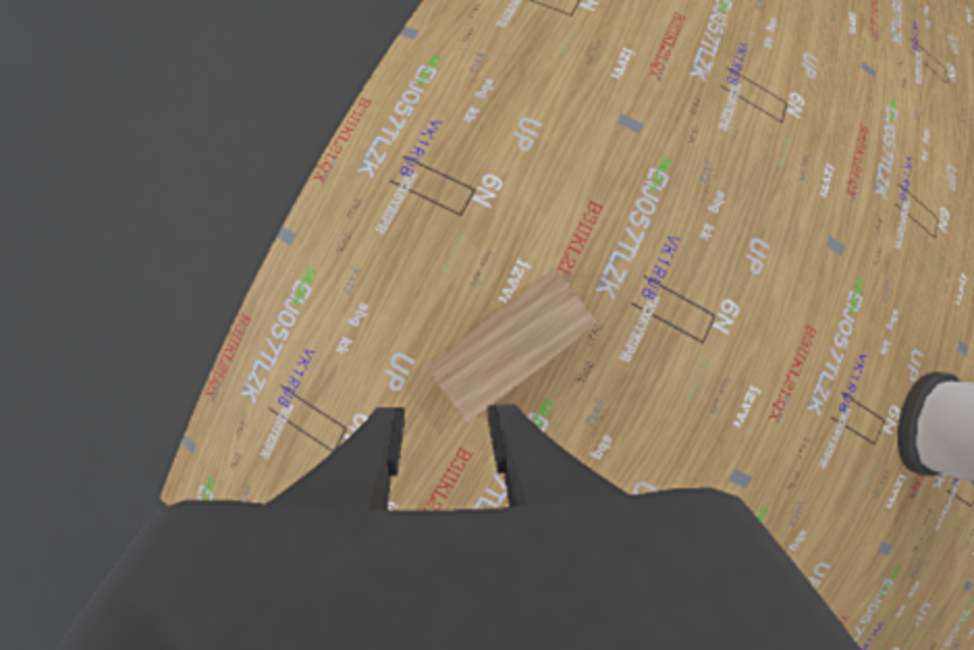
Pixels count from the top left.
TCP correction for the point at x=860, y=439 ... right 332mm; down 121mm
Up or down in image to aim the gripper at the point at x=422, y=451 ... down
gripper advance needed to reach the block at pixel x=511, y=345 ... 162mm
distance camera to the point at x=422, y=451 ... 323mm
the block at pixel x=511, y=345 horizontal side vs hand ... right
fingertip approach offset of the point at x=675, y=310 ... 183mm
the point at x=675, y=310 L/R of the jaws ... right
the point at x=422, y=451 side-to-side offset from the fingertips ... left 14mm
